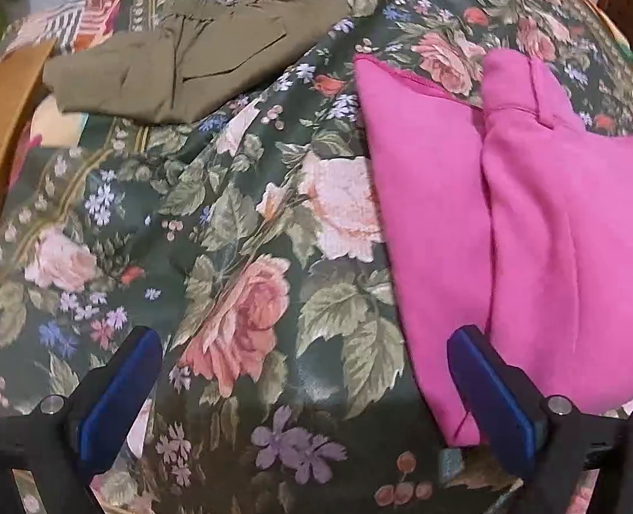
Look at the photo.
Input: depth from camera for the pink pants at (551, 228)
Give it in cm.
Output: Around 10.9 centimetres.
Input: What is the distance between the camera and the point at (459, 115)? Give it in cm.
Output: Around 15.6 centimetres.
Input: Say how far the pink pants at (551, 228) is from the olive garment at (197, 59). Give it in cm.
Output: Around 36.3 centimetres.
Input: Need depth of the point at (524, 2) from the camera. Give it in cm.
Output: Around 28.6 centimetres.
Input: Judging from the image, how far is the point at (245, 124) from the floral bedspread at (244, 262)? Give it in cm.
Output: Around 13.3 centimetres.
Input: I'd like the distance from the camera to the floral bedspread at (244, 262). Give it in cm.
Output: Around 15.0 centimetres.
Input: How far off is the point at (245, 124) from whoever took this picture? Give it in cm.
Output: Around 23.9 centimetres.
